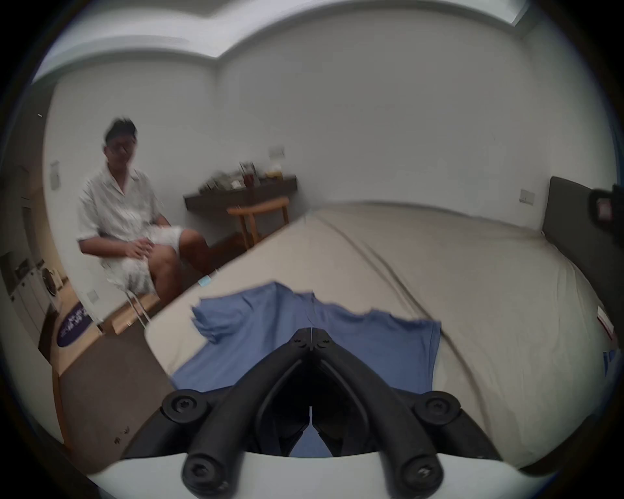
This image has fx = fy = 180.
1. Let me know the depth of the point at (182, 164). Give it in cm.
about 140.1 centimeters
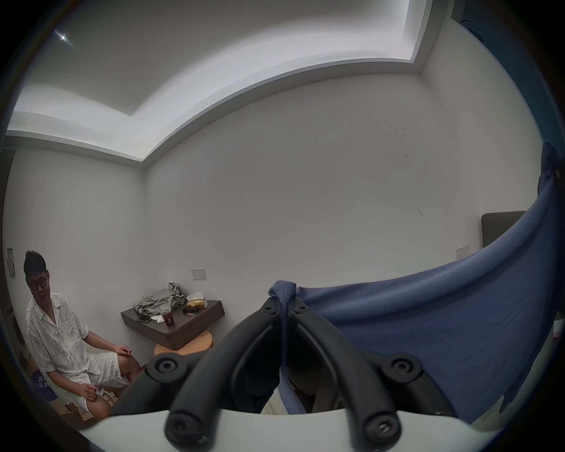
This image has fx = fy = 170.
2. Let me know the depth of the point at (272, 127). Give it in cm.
about 114.3 centimeters
